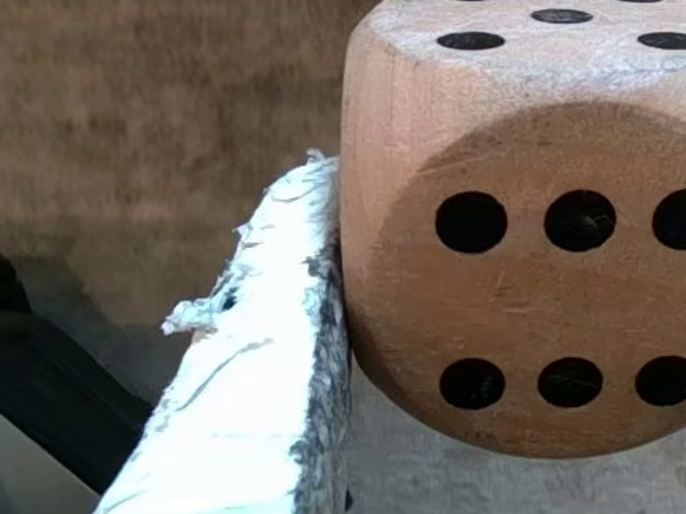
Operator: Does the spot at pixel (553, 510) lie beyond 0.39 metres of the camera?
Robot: yes
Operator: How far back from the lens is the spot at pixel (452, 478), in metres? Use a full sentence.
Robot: The camera sees the spot at pixel (452, 478) at a depth of 0.617 metres.
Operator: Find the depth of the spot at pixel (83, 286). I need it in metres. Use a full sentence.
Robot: The depth of the spot at pixel (83, 286) is 0.640 metres.
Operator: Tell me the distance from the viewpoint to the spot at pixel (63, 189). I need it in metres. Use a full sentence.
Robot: The distance between the camera and the spot at pixel (63, 189) comes out to 0.630 metres.
